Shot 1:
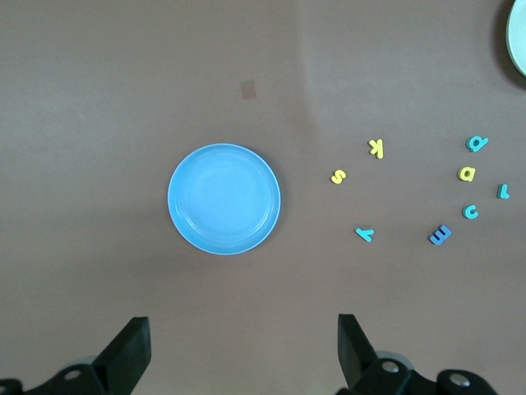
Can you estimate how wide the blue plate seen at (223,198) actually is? 198 mm
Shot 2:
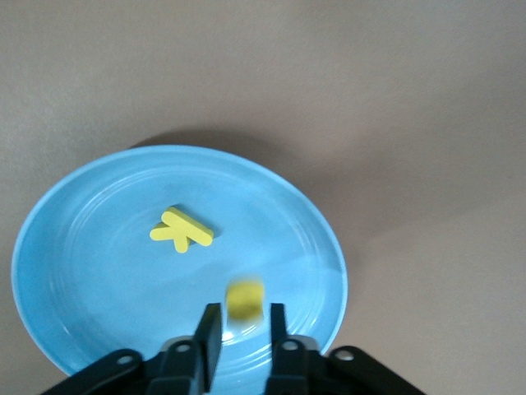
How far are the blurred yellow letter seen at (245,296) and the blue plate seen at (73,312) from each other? 129 mm
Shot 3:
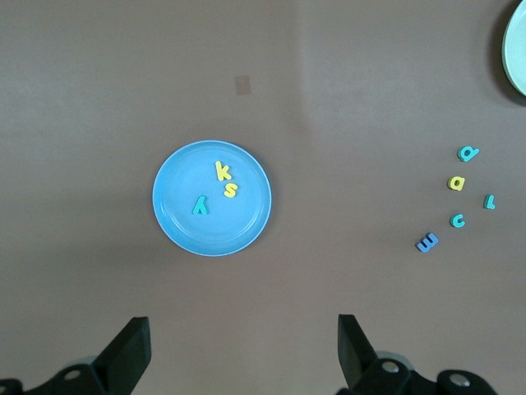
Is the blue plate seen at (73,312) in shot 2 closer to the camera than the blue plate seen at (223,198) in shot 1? Yes
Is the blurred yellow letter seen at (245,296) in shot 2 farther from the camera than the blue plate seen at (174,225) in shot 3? No
